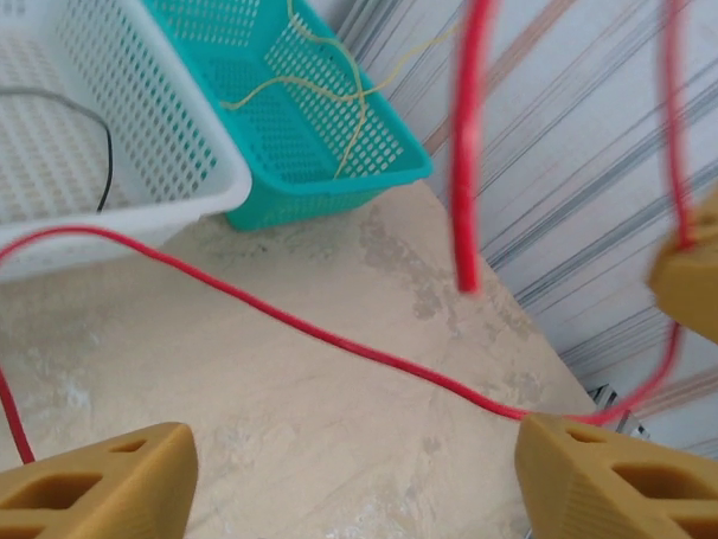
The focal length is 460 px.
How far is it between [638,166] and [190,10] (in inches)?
23.98

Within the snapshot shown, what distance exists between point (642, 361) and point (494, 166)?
364 millimetres

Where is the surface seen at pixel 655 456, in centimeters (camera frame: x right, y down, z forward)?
(4.6, 2.9, 7.2)

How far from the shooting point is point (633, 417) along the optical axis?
2.268ft

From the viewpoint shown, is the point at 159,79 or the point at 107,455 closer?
the point at 107,455

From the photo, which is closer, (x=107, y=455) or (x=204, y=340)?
(x=107, y=455)

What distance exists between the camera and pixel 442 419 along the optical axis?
0.475 meters

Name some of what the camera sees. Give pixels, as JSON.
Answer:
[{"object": "red cable", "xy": [328, 340]}, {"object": "yellow cable", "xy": [328, 95]}]

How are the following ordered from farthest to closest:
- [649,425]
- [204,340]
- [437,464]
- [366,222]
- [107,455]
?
[649,425], [366,222], [437,464], [204,340], [107,455]

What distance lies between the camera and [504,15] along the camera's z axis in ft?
2.238

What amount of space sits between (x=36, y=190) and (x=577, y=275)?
68.3cm

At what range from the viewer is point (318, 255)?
0.507 m

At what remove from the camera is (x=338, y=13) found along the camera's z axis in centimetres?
84.0

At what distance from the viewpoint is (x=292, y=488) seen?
34.6 centimetres

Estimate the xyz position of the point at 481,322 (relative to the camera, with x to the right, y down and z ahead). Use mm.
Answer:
(161, 70, 613)

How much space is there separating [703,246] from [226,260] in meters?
0.380

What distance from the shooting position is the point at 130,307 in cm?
35.3

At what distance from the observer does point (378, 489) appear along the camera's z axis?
0.387 meters
